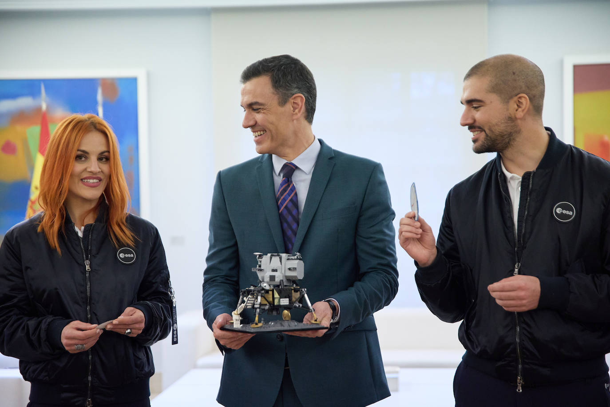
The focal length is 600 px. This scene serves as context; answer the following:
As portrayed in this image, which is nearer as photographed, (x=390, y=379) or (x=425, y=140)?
(x=390, y=379)

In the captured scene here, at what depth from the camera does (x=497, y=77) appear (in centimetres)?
223

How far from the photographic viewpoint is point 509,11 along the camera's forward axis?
18.7 ft

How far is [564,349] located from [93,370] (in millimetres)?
1689

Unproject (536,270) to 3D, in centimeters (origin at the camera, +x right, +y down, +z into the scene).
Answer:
(80, 23, 206)

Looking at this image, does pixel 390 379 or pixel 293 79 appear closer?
pixel 293 79

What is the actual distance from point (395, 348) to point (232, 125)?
2.59 m

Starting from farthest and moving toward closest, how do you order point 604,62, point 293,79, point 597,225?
point 604,62, point 293,79, point 597,225

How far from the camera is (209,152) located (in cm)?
598

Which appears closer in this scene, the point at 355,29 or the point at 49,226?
the point at 49,226

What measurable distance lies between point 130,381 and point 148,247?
1.74ft

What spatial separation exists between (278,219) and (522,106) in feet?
3.29

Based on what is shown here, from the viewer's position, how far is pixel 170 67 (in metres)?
5.98

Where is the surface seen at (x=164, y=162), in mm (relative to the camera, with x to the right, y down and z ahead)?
(-1415, -412, 5977)

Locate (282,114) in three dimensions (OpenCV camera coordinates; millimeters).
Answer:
(-92, -358, 2395)

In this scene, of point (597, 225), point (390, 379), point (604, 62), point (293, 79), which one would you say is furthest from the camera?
point (604, 62)

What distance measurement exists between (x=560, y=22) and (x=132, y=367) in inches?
203

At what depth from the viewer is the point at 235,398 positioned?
223 cm

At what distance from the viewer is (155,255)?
2498 millimetres

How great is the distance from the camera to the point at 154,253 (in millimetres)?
2498

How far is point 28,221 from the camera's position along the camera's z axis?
2.39 m

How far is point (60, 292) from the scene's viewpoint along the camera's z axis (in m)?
2.26

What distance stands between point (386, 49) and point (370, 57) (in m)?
0.18
